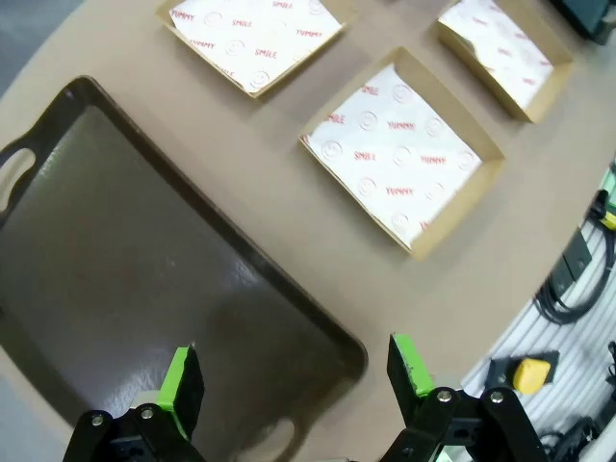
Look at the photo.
What distance separates the point at [101, 295] from the camera? Answer: I'd estimate 286mm.
Depth reading at the point at [474, 220]? Answer: I'd say 308mm.
depth from camera for the point at [320, 226] Answer: About 299mm.
Could you estimate how far the point at [599, 162] is from the camera? Answer: Depth: 318mm.
The point at [345, 171] from the point at [179, 363], distance? Answer: Close to 219mm.
quick q: the point at [179, 363] farther from cam than the point at [31, 190]? Write 1 for yes and 0 for no. Answer: 0
What's the z-distance of the point at [345, 171] from the camera? Answer: 296mm.
How far is the point at [599, 162] to the point at [474, 220]? Answer: 219mm
